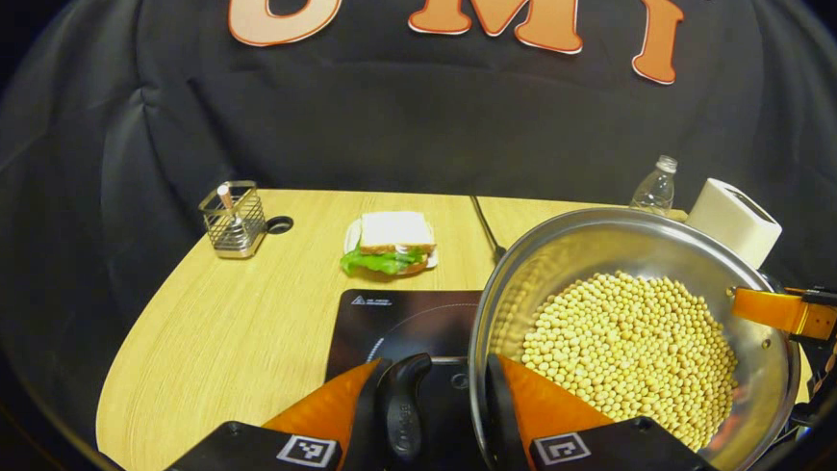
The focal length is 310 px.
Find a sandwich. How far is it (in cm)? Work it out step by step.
Pixel: (393, 249)
Edges: (357, 243), (435, 243)
Apparent span = 435 - 357 = 78 px
Actual span ~ 10.7 cm
Distance = focal length * actual span / apparent span = 310 * 10.7 / 78 = 42.5 cm
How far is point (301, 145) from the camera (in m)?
0.641
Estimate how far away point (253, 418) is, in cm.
20.0
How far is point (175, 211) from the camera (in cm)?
59.9
